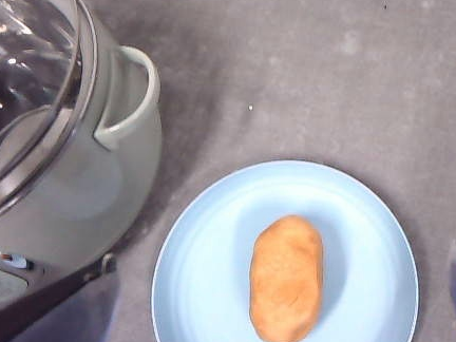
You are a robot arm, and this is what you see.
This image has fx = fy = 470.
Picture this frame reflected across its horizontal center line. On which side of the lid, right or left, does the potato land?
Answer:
right
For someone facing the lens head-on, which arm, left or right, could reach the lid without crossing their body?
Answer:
right
